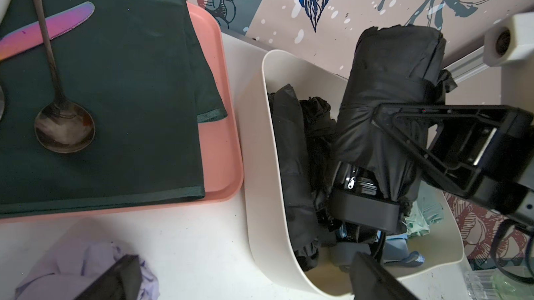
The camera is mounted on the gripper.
- To lose sight of the dark green cloth at column 134, row 70 as quickly as possible by panning, which way should the camera go, left or right?
- right
- If a spotlight crossed the photo starting at the left edge, would it light the spoon at column 63, row 122 after or before lighting the centre?
- before
